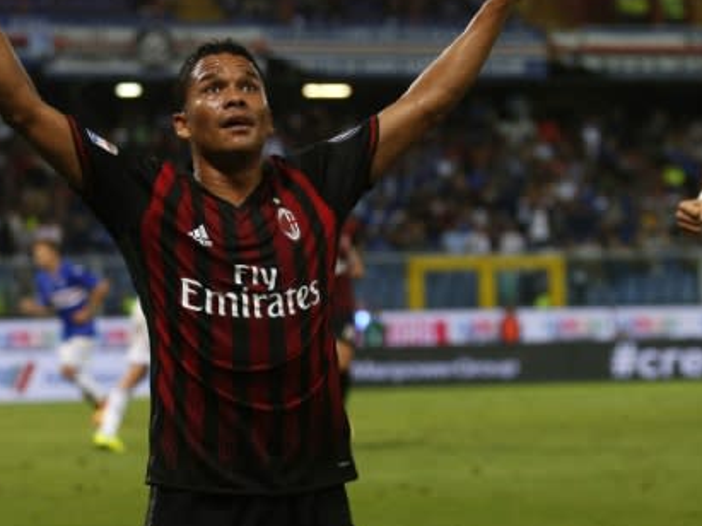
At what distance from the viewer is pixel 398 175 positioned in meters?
38.8

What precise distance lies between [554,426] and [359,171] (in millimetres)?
15434

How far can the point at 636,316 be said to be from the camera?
32.8 m

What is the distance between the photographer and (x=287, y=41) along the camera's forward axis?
125 ft

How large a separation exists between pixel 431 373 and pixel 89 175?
26316mm

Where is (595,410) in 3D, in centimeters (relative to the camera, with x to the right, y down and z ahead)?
(285, 172, 2404)

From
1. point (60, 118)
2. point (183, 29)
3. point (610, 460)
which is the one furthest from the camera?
point (183, 29)

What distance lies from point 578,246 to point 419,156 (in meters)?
3.98

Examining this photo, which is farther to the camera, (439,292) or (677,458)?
(439,292)

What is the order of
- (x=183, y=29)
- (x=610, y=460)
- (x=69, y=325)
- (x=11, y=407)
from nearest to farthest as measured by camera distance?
(x=610, y=460) < (x=69, y=325) < (x=11, y=407) < (x=183, y=29)

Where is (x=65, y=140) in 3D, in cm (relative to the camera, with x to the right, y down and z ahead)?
(-75, -32, 546)

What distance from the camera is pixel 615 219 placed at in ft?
127

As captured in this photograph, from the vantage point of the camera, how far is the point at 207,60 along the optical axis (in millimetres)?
5644

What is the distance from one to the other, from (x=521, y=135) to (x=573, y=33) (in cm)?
235

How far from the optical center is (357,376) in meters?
31.5

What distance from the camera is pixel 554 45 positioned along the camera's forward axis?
134 ft

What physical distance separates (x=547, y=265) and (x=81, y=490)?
63.6ft

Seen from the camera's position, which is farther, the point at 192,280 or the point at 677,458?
the point at 677,458

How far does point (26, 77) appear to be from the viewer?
5.31 m

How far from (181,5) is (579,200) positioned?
8.35 m

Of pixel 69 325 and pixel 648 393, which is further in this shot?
pixel 648 393

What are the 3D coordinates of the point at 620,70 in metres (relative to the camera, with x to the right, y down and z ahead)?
(5.34, -3.80, 40.92)

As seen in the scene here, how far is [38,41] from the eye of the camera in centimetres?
3658
